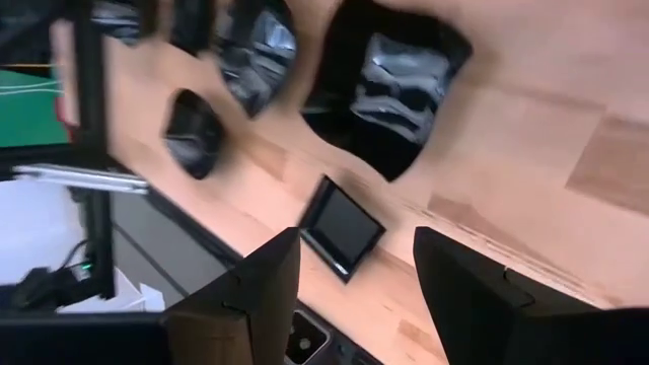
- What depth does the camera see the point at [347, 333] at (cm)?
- 27.8 centimeters
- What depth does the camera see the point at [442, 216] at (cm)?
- 20.8 centimeters
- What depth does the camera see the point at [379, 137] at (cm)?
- 19.7 centimeters
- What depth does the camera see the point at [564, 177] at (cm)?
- 16.5 centimeters
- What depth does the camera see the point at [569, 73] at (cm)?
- 15.6 centimeters
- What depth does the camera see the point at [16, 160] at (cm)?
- 41.8 centimeters
